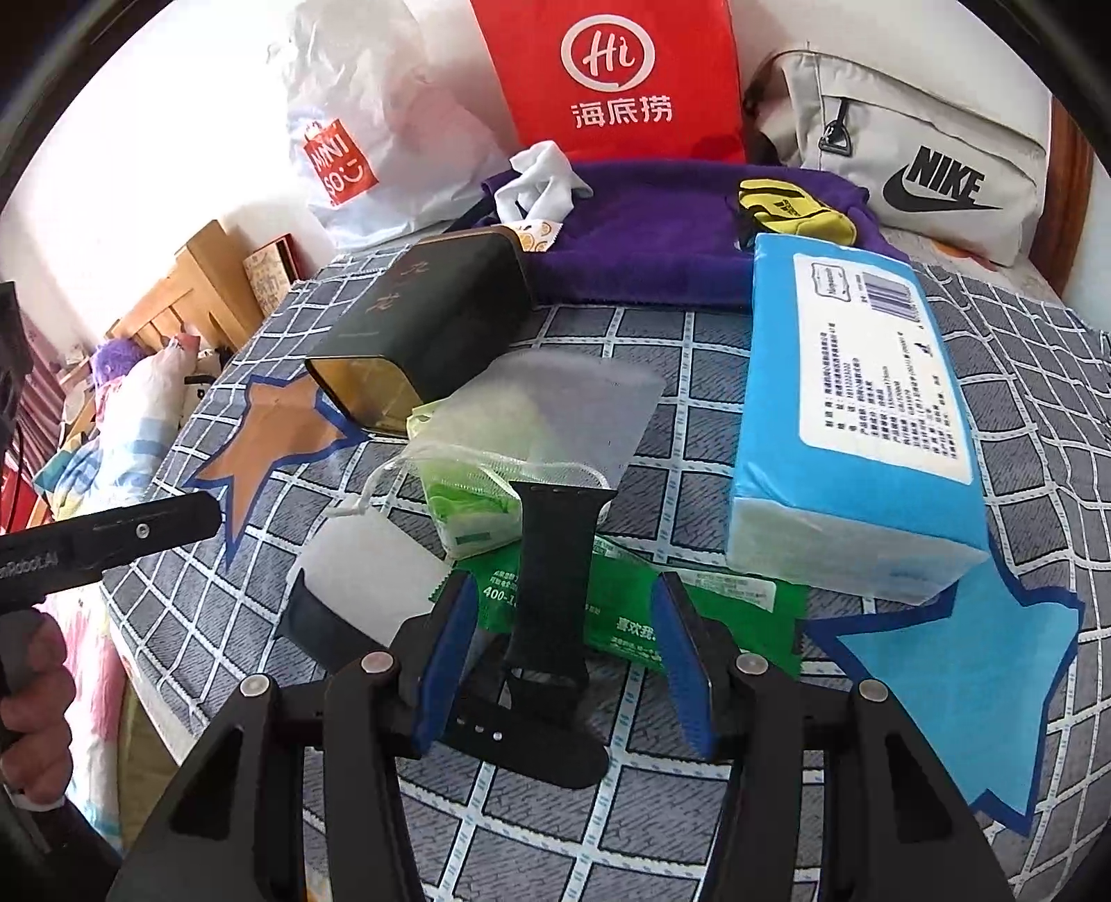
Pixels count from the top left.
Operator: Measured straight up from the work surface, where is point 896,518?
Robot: 6 centimetres
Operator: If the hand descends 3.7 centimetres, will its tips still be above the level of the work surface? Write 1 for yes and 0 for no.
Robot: 0
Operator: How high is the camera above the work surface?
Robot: 15 centimetres
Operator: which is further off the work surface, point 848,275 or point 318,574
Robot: point 848,275
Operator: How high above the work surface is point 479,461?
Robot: 4 centimetres
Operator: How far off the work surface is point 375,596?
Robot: 3 centimetres
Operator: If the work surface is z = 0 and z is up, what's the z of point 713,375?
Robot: 0 centimetres
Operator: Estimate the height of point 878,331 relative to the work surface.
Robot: 6 centimetres
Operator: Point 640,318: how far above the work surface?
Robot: 0 centimetres
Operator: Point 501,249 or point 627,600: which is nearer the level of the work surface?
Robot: point 627,600
